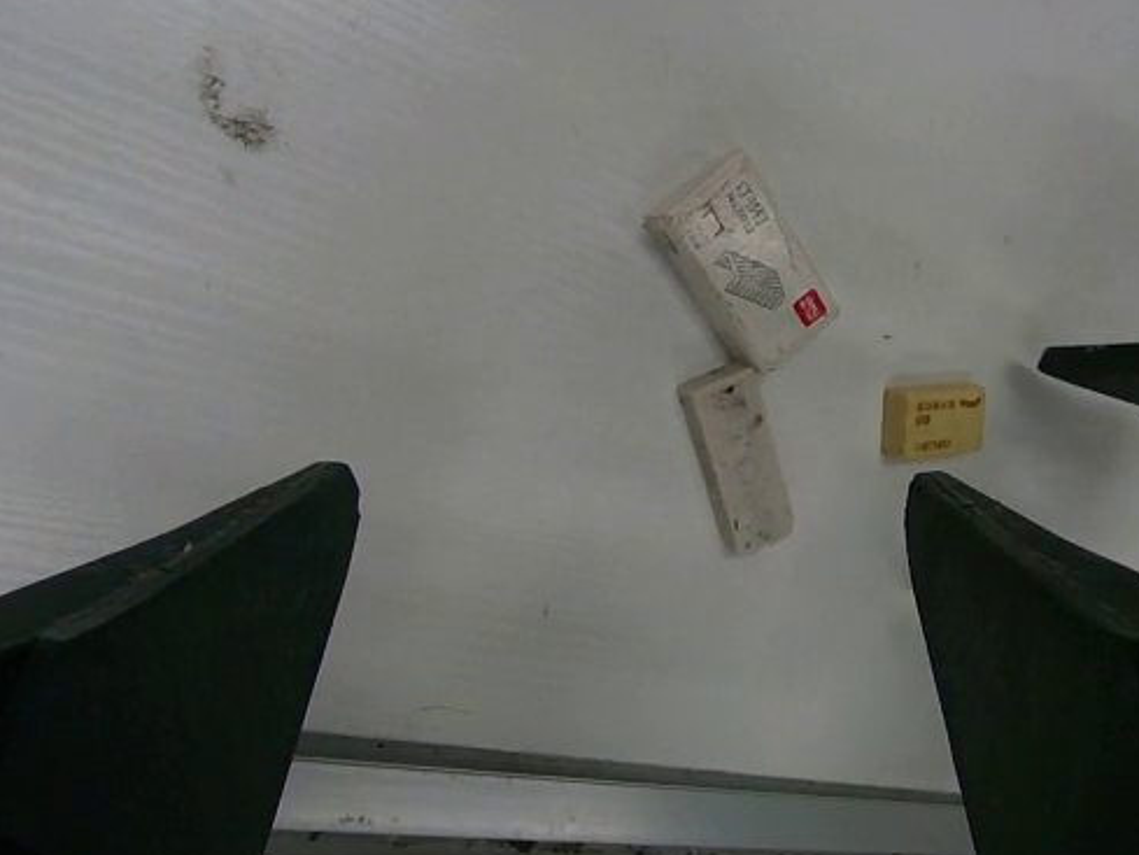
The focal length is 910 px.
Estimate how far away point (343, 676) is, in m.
0.23
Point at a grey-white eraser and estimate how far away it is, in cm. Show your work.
Pixel: (723, 401)
Opposite edges: (703, 469), (774, 448)
Span in pixels = sqrt((774 - 703)^2 + (469 - 448)^2) = 74 px
Actual span ≈ 2.2 cm
Depth = focal length * actual span / span in pixels = 910 * 2.2 / 74 = 27.1 cm
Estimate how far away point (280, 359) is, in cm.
21.3
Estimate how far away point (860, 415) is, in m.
0.29
